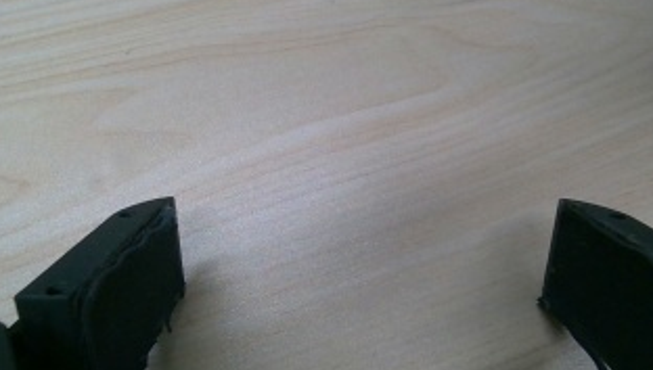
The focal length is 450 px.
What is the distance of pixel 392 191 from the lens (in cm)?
13.0

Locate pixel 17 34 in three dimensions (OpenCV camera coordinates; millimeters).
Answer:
(-106, -52, 155)

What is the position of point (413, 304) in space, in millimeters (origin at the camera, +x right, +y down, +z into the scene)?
(22, 30, 114)

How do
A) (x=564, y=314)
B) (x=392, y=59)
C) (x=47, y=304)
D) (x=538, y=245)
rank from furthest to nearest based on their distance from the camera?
(x=392, y=59), (x=538, y=245), (x=564, y=314), (x=47, y=304)

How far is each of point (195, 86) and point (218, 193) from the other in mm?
41

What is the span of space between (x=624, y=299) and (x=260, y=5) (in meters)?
0.15

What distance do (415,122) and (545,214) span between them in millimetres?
46

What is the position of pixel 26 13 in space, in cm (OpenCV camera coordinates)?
(-10.6, -6.1, 16.1)

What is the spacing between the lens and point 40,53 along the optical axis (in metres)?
0.15

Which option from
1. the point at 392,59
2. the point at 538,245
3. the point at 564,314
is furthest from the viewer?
the point at 392,59

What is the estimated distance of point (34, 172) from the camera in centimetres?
12.7

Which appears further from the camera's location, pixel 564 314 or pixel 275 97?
pixel 275 97

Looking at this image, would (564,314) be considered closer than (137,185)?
Yes

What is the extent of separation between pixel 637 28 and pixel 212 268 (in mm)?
171

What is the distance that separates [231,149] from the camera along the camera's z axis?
0.440ft

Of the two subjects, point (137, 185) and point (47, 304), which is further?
point (137, 185)

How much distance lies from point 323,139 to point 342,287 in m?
0.05

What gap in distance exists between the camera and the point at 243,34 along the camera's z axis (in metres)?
0.16

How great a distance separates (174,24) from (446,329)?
0.13 m

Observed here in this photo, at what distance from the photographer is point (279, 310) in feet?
0.37

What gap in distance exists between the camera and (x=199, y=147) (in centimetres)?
13.4

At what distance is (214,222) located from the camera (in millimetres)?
123

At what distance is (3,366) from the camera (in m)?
0.05
